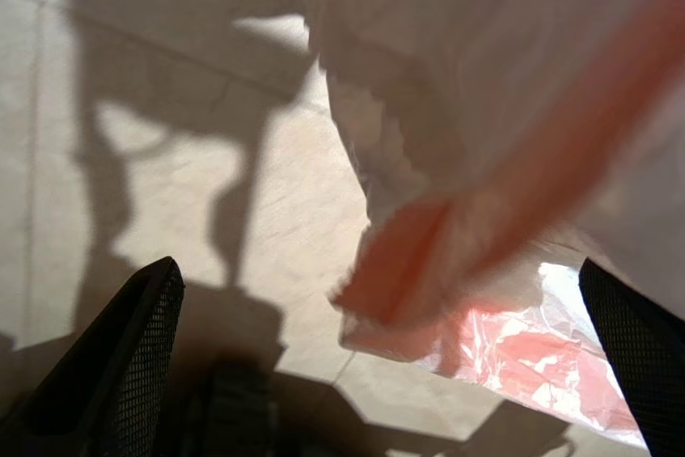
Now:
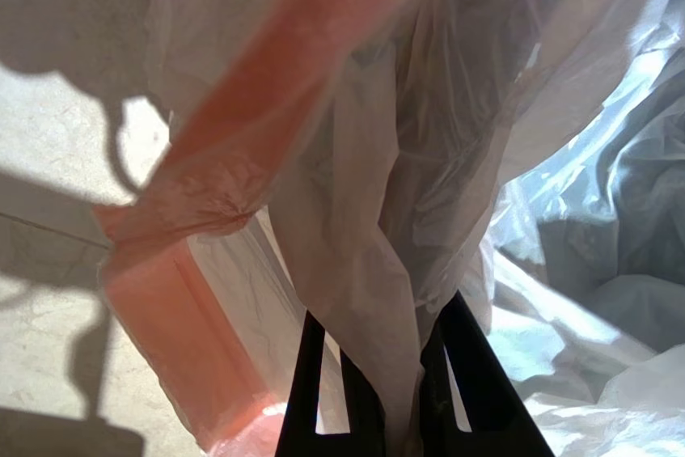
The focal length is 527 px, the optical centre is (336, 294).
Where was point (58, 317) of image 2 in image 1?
[199, 170]
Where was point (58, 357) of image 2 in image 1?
[199, 217]
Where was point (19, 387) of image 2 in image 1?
[161, 247]
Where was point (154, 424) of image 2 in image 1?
[293, 297]
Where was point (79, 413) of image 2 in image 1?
[219, 281]
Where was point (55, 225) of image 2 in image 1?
[196, 53]
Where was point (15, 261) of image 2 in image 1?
[154, 100]
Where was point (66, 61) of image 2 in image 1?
out of view
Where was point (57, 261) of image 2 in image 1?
[198, 101]
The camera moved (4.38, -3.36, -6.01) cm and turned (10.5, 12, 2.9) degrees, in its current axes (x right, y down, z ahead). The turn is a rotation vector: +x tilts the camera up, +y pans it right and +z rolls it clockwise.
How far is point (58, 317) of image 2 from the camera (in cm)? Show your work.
In image 1: (199, 170)
Lens distortion: small
Without the rotation = (199, 170) rotated by (-10.5, -12, -2.9) degrees = (73, 273)
Shift in y = 273 - 317 = -44 px
Pixels from centre = 273 - 294 = -21 px
Depth = (focal length * move down - pixels from centre * move ahead) / shift = (527 * (-3.36) - (-21) * (-6.01)) / (-44) = (-1770.72 - 126.21) / (-44) = -1896.93 / (-44) = 43.1 cm
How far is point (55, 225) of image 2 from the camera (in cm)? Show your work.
In image 1: (196, 53)
Lens distortion: small
Without the rotation = (196, 53) rotated by (-10.5, -12, -2.9) degrees = (72, 158)
Shift in y = 158 - 225 = -67 px
Pixels from centre = 158 - 294 = -136 px
Depth = (focal length * move down - pixels from centre * move ahead) / shift = (527 * (-3.36) - (-136) * (-6.01)) / (-67) = (-1770.72 - 817.36) / (-67) = -2588.08 / (-67) = 38.6 cm
